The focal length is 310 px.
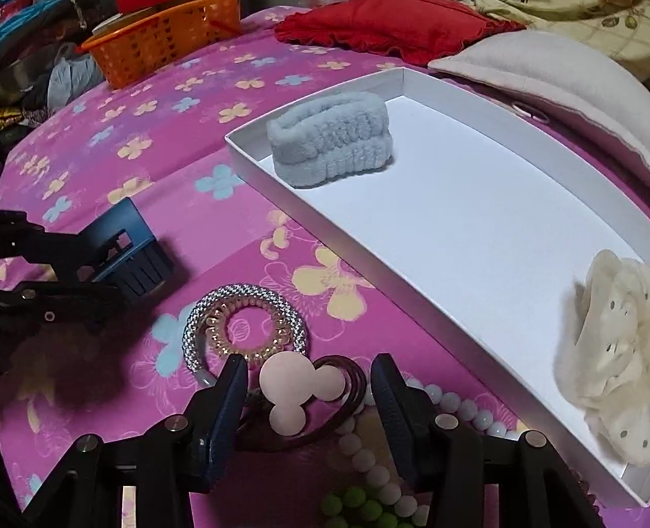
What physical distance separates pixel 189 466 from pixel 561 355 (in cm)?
17.7

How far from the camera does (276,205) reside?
19.3cm

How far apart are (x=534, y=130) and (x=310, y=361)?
0.849 feet

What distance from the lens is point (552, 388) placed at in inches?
4.73

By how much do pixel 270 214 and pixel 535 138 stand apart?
233mm

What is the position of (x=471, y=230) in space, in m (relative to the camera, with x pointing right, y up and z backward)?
(0.092, 0.022, -0.179)

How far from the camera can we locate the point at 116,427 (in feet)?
0.377

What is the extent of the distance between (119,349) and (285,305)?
98mm

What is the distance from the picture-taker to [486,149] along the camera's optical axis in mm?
234

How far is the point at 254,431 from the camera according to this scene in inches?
4.58

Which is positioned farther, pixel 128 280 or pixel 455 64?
pixel 455 64

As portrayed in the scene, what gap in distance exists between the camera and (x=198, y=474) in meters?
0.057

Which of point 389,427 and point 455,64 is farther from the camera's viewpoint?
point 455,64

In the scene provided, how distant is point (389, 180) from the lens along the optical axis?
206 millimetres

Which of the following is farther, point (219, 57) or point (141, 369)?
point (219, 57)

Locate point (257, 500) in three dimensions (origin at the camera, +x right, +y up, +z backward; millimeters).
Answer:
(-27, -97, -100)

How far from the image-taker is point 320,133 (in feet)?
0.580
